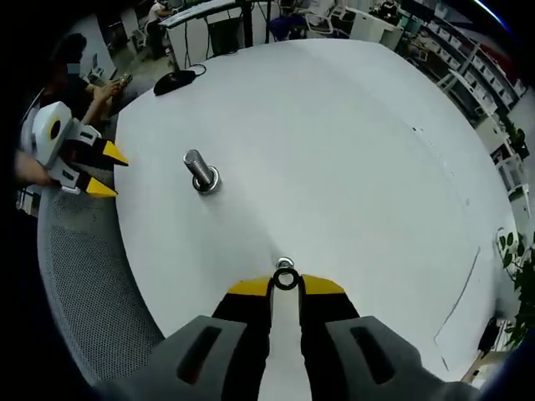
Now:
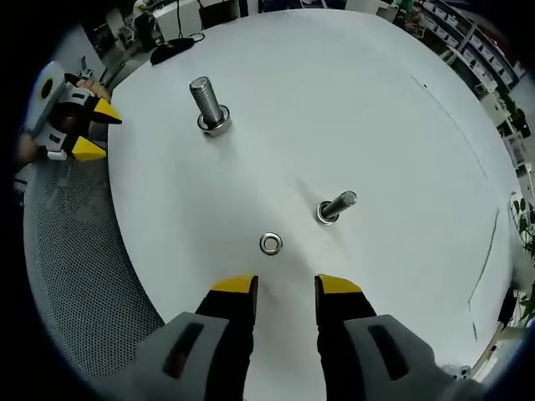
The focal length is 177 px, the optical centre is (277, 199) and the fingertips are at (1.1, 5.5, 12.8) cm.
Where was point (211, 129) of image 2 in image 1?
[204, 190]
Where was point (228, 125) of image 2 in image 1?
[219, 185]
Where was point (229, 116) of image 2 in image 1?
[219, 178]
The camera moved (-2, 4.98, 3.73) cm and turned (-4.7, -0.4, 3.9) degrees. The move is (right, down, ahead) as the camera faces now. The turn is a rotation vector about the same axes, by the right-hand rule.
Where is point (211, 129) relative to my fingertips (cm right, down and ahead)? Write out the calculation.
Match in image 1: (204, 190)
Lens distortion: too large to triangulate
Depth by eye ≈ 16.3 cm
Right of the camera ≈ -6.7 cm
Down from the camera ≈ -7.3 cm
From the fingertips = (right, down, depth) - fingertips = (-6.7, -7.3, 16.3) - (1.1, 5.5, 12.8) = (-7.8, -12.8, 3.5) cm
Would closing now pinch that exact spot? no
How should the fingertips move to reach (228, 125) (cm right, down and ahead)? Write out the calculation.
Match in image 1: (219, 185)
Lens distortion: too large to triangulate
Depth by eye ≈ 17.7 cm
Right of the camera ≈ -5.3 cm
Down from the camera ≈ -8.1 cm
From the fingertips = (right, down, depth) - fingertips = (-5.3, -8.1, 17.7) - (1.1, 5.5, 12.8) = (-6.4, -13.6, 4.9) cm
Would closing now pinch that exact spot? no
